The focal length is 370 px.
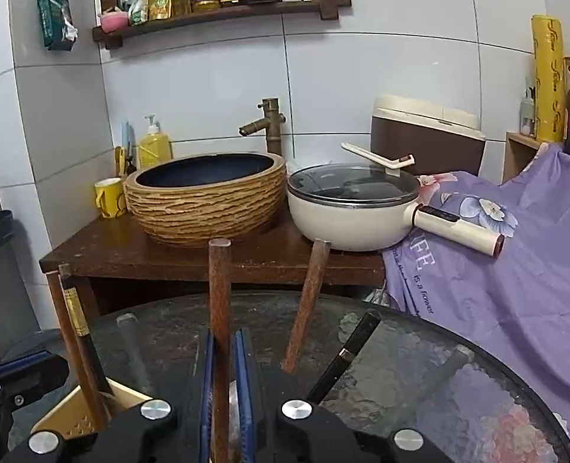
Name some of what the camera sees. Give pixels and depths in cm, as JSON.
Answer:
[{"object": "chopstick", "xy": [220, 276], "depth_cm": 11.9}]

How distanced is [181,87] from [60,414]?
1025mm

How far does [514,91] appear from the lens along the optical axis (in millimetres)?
931

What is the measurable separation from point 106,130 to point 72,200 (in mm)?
297

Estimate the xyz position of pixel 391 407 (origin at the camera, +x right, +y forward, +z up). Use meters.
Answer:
(0.129, 0.372, -0.197)

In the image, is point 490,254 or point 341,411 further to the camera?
point 490,254

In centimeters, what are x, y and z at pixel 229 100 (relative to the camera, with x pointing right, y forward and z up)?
(-15.5, 103.2, 39.3)

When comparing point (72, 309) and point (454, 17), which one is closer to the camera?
point (72, 309)

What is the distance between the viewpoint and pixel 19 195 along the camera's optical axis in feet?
2.476

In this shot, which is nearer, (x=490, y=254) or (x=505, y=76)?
(x=490, y=254)

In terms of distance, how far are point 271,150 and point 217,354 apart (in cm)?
92.3

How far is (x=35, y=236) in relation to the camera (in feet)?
2.618

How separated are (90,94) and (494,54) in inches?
49.77

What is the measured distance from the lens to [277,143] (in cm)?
98.9

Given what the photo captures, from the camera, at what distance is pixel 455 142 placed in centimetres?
79.0

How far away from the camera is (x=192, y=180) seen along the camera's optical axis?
0.986 metres

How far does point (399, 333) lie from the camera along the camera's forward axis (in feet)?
1.635

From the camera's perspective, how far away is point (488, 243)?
56.0 centimetres
